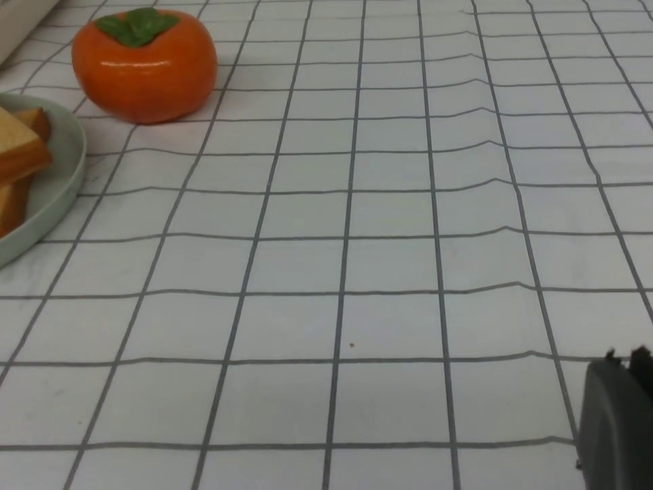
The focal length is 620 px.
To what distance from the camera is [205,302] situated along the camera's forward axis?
31.0cm

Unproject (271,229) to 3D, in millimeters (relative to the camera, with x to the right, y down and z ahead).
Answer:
(-30, -8, 344)

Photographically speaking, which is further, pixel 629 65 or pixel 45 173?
pixel 629 65

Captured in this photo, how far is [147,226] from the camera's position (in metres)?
0.357

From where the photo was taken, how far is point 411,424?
247 mm

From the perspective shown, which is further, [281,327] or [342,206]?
[342,206]

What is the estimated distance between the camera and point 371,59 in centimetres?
47.9

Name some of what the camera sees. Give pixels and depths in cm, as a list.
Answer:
- plate (50,198): 37.5 cm

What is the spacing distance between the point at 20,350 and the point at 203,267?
9.0 centimetres

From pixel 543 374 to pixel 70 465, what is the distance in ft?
0.642

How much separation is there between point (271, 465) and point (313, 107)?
10.50 inches

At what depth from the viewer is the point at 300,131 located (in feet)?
1.358

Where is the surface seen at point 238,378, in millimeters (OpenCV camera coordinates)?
(-38, 59, 274)

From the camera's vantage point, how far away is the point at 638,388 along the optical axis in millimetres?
92

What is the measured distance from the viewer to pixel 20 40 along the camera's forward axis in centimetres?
51.8

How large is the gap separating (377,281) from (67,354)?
14.8 cm

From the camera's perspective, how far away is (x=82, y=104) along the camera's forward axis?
0.463 metres

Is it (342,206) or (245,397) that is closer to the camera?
(245,397)
